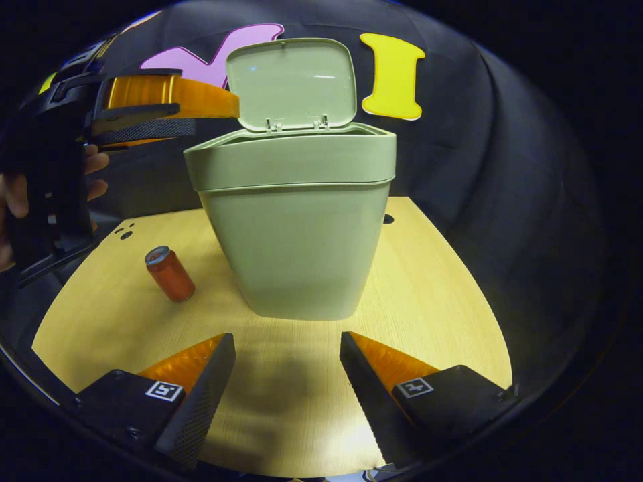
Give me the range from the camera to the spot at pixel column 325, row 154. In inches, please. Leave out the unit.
5.6
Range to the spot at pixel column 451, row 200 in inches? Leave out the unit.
24.9
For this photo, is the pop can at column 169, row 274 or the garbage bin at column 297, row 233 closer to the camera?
garbage bin
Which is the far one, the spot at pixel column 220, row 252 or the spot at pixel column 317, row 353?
spot at pixel column 220, row 252
